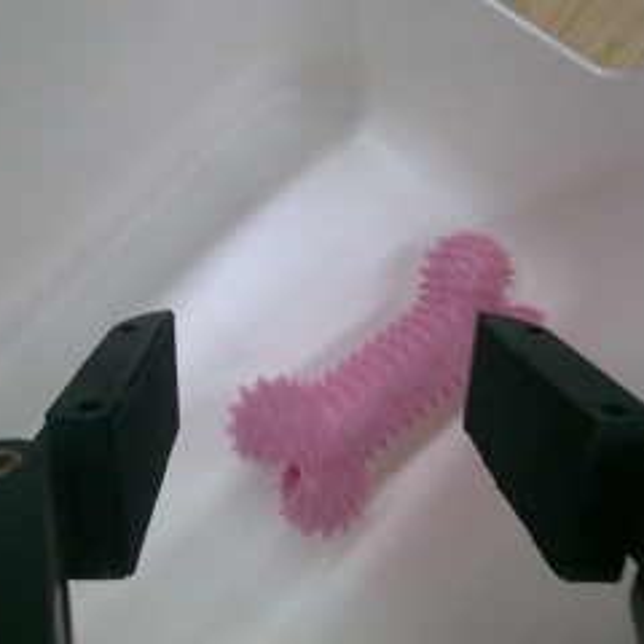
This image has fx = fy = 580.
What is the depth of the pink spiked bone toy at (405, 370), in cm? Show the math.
Actual span ~ 10.2 cm
Endpoints: (279, 468), (503, 296)
Span in the image = sqrt((503 - 279)**2 + (468 - 296)**2) = 282 px
Depth = focal length * actual span / span in the image = 580 * 10.2 / 282 = 21.0 cm
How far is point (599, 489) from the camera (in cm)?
7.2
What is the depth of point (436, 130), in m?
0.232
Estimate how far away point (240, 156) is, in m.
0.248
